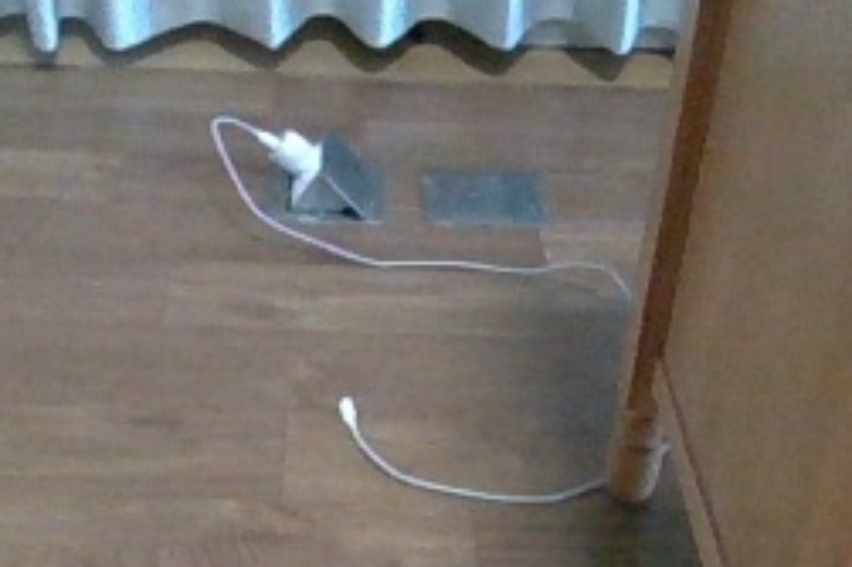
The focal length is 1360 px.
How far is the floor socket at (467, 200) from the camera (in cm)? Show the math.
True size ~ 12.7 cm
Opposite edges: (426, 200), (544, 200)
Size in pixels = 544 - 426 = 118 px
Distance = focal length * true size / size in pixels = 1360 * 12.7 / 118 = 146.4 cm
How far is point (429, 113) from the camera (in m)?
1.632
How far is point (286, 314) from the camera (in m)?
1.217
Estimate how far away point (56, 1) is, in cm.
165.6
